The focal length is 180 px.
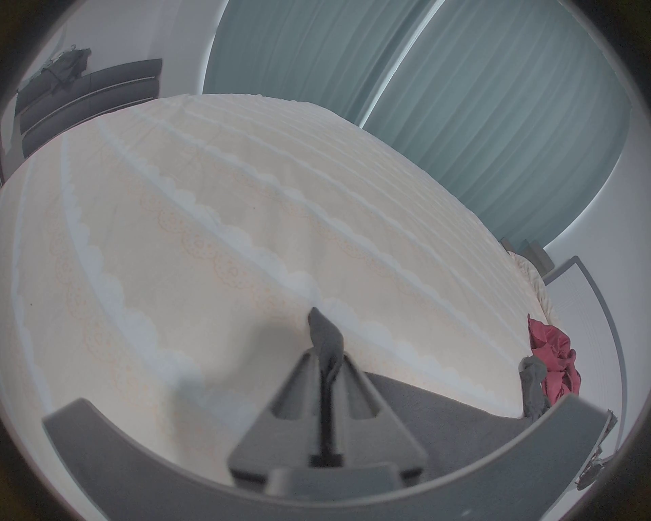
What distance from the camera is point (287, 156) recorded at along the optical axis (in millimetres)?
217

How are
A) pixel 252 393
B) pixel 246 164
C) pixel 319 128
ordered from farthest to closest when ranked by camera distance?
pixel 319 128, pixel 246 164, pixel 252 393

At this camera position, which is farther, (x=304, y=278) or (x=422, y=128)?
(x=422, y=128)

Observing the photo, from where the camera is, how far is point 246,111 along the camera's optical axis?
298 mm

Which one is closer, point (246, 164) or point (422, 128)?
point (246, 164)

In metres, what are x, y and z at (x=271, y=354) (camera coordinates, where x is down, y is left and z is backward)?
(0.048, 0.027, -0.081)

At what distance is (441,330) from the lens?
14.2 centimetres

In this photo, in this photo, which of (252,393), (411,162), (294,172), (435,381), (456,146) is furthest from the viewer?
(456,146)

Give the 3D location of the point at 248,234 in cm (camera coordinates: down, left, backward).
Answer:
(-1.8, 5.4, -11.8)

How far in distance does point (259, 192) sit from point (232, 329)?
119 millimetres

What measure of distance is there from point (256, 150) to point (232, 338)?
0.22 meters

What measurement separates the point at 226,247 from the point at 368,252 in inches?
4.67

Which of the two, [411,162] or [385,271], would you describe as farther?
[411,162]

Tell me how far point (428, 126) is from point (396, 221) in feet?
3.77

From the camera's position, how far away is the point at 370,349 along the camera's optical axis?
104mm

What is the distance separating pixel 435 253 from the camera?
0.23 meters

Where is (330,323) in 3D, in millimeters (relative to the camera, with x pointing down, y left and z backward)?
(38, -4, -103)

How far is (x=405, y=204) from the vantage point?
0.29 metres

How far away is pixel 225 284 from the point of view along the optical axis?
9.2 centimetres

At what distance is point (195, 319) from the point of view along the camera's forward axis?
74 millimetres

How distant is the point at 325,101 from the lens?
96.6 cm

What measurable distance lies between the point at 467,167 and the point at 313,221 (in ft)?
4.43

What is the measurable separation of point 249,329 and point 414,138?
4.399ft
